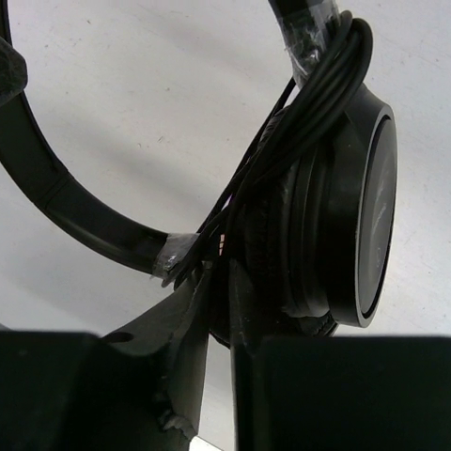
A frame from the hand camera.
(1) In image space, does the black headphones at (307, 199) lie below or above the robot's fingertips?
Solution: Above.
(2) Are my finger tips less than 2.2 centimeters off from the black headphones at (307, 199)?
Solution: No.
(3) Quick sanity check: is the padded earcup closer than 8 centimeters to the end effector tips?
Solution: Yes.
